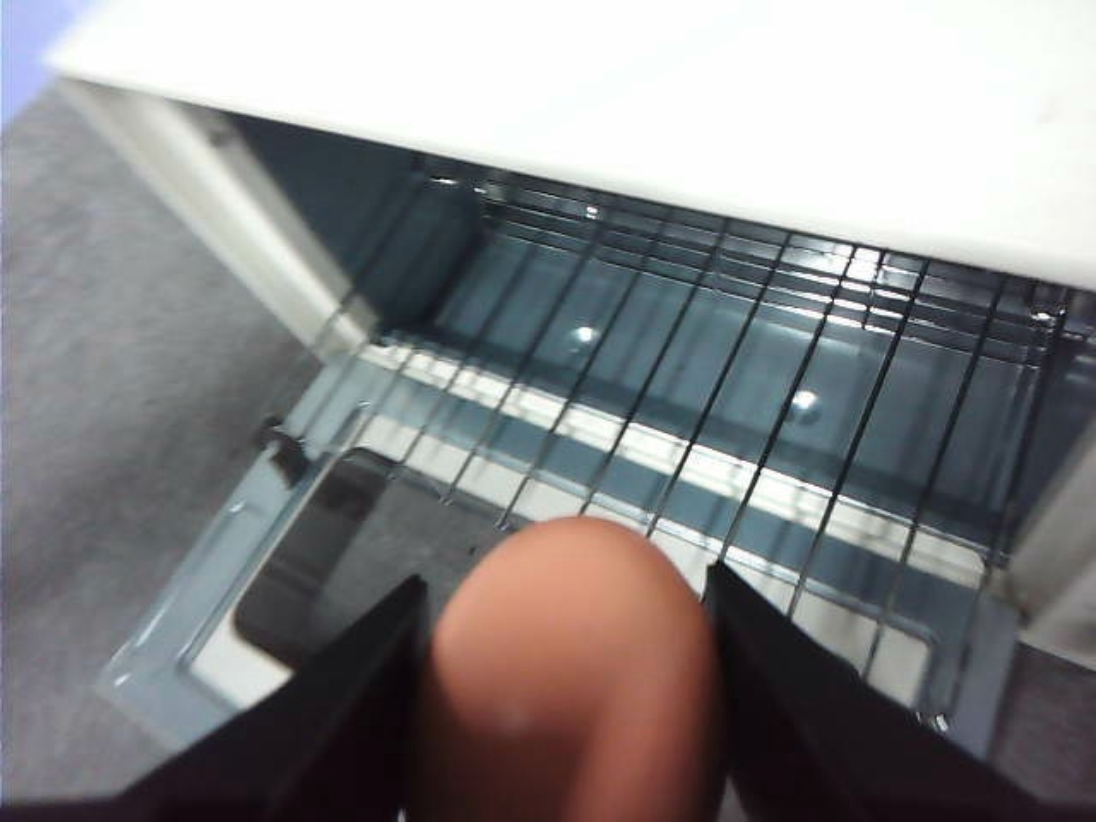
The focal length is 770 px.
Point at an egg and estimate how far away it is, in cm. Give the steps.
Pixel: (569, 706)
Endpoints: (423, 669), (718, 669)
Span in pixels = 718 − 423 = 295 px
Real span ≈ 3.7 cm
Distance = focal length × real span / span in pixels = 770 × 3.7 / 295 = 9.7 cm
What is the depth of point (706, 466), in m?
0.30
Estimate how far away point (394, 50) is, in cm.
17.6
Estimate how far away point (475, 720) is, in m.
0.09
